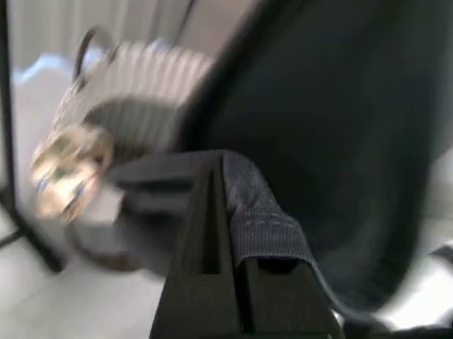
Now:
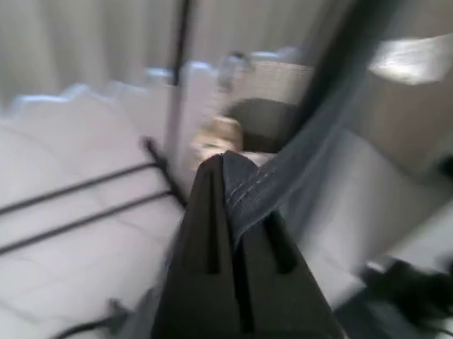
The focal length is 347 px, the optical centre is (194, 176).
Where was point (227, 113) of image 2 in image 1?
[86, 119]
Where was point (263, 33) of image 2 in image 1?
[124, 22]
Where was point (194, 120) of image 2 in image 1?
[46, 130]
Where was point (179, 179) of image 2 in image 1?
[32, 212]
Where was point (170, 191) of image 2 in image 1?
[19, 232]
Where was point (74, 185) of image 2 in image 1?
out of view
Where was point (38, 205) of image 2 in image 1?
out of view
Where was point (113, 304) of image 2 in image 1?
out of view
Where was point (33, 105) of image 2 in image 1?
out of view
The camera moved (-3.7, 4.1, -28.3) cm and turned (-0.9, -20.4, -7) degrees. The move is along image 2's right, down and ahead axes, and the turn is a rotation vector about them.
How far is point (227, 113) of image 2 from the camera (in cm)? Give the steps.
In image 1: (86, 119)
Lens distortion: small
Corrected for the turn = (86, 119) rotated by (0.9, 20.4, 7) degrees = (220, 111)
Parallax in x = 220 - 227 = -7 px, too small to triangulate
Depth by eye ≈ 113.6 cm
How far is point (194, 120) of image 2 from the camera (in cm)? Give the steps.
In image 1: (46, 130)
Lens distortion: small
Corrected for the turn = (46, 130) rotated by (0.9, 20.4, 7) degrees = (184, 119)
Parallax in x = 184 - 194 = -10 px
Pixels from centre = 184 - 194 = -10 px
Depth = (focal length * move right - pixels from centre * move ahead) / parallax = (347 * (-3.7) - (-10) * (-28.3)) / (-10) = (-1283.9 - 283) / (-10) = -1566.9 / (-10) = 156.7 cm
